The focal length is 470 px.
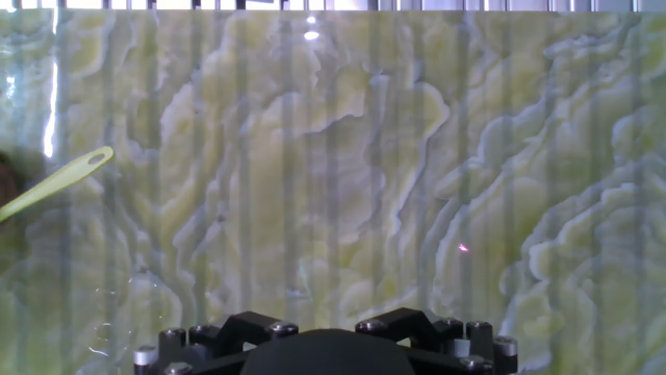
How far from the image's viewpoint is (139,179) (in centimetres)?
42.2

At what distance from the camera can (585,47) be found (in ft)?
1.41

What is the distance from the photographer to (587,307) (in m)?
0.43

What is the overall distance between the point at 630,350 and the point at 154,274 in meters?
0.44

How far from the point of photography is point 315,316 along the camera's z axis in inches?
16.75

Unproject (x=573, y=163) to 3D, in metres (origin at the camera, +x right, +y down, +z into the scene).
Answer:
(0.217, -0.018, 0.431)

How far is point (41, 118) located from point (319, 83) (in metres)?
0.25

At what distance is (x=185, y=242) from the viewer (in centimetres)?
42.3

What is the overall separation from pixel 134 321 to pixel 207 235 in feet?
0.33

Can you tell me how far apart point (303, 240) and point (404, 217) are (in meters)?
0.09

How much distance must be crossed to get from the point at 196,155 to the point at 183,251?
0.284 ft

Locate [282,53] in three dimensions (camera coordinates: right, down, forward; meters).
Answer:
(-0.049, -0.117, 0.425)

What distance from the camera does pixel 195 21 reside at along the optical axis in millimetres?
423

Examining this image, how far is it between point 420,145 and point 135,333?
307mm

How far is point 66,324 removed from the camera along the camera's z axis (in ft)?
1.38

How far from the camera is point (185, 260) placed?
423mm

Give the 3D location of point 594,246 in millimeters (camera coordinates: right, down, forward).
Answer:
(236, 58, 432)

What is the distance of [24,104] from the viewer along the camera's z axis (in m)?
0.42
